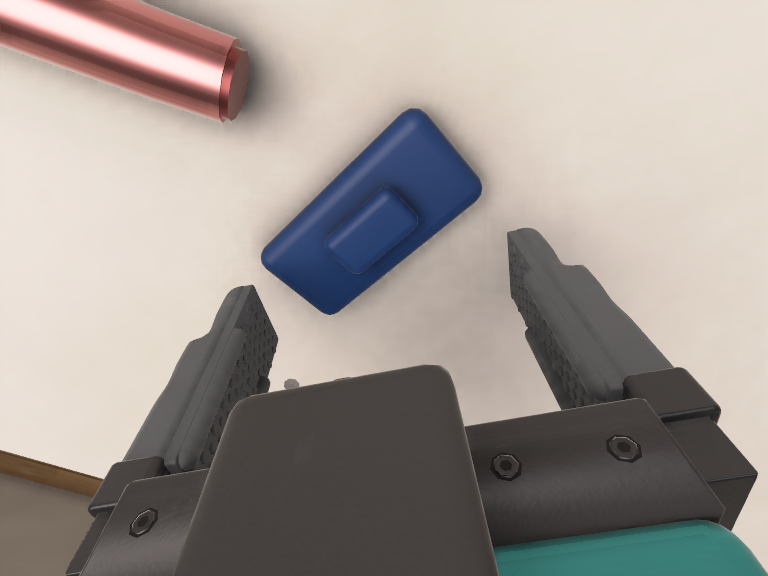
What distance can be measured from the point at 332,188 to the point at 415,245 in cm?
4.0

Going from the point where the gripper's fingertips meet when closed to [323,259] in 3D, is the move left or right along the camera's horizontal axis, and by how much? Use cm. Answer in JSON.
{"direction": "left", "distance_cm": 2.5}

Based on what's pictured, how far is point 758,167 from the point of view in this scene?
6.48 inches

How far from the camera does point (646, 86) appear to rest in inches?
5.81

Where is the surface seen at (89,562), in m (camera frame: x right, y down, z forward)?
(-0.047, 0.044, 0.066)

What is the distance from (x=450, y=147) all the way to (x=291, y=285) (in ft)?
0.280

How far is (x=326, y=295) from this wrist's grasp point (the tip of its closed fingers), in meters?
0.032

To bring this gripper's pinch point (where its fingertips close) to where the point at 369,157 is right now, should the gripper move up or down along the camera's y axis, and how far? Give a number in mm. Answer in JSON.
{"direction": "up", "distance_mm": 47}

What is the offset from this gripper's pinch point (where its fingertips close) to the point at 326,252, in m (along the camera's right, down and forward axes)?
(-0.024, -0.015, 0.009)

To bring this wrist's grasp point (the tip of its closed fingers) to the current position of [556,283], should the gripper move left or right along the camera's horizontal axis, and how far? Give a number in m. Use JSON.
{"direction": "right", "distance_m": 0.048}

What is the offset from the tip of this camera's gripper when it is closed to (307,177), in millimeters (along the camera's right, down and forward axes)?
(-31, -44, 5)

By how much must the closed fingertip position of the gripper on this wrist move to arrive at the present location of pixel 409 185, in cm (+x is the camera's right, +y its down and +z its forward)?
(0.9, -3.8, -0.6)

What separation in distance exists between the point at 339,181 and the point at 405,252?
0.039 metres

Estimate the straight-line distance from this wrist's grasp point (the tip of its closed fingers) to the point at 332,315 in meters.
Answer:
0.051

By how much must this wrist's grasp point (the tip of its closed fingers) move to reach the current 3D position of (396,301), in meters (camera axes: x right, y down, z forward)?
(0.006, 0.006, 0.039)

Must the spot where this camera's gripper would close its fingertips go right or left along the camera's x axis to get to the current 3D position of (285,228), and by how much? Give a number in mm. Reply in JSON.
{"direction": "left", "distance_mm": 40}

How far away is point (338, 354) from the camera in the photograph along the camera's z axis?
0.705 feet

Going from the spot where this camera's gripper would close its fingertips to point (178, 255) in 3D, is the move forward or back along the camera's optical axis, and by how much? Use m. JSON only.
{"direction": "forward", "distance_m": 0.023}

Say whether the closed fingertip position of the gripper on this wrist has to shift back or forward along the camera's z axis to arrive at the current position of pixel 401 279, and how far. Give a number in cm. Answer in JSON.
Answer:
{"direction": "forward", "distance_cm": 3.2}

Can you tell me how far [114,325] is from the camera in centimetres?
20.2
